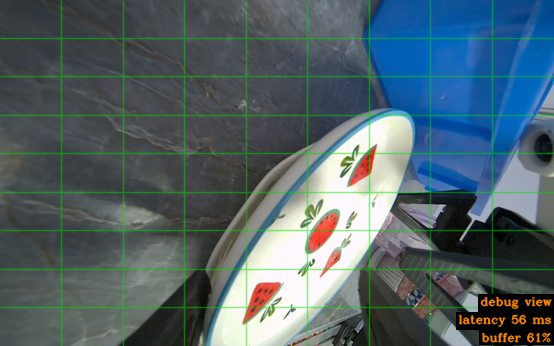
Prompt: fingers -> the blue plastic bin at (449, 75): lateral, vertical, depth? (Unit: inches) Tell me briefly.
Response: 4.5 inches to the right, 3.2 inches up and 3.1 inches forward, gripper frame.

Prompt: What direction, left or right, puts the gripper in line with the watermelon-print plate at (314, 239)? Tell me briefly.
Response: Right, no doubt.

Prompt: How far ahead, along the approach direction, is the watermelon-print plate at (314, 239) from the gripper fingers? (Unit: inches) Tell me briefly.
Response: 2.2 inches in the pointing direction.

